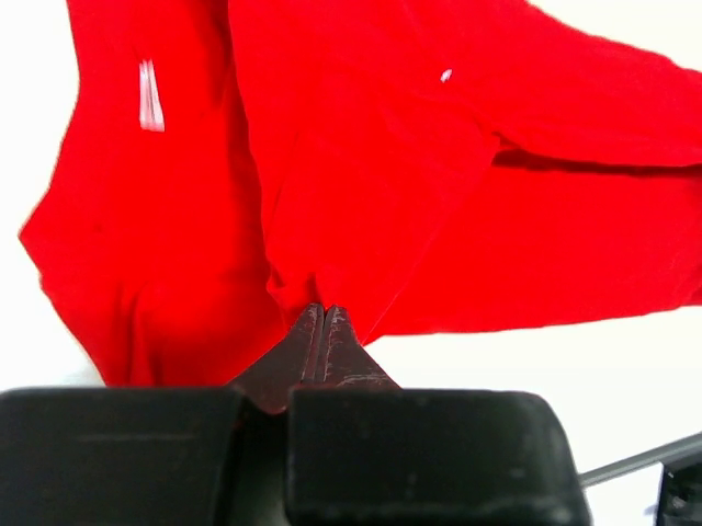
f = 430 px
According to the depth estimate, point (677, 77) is 0.345 m from the camera.
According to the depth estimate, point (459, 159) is 0.260 m from the camera.
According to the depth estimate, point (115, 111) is 0.195 m from the camera.
